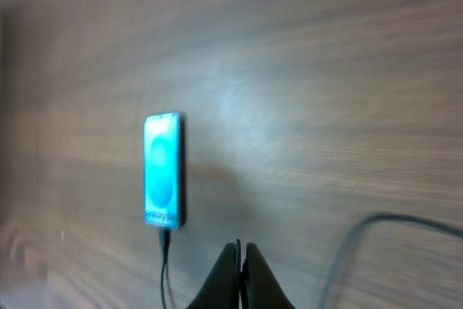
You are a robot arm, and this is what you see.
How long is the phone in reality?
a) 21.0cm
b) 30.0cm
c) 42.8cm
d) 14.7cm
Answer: d
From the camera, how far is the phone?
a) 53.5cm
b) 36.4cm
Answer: b
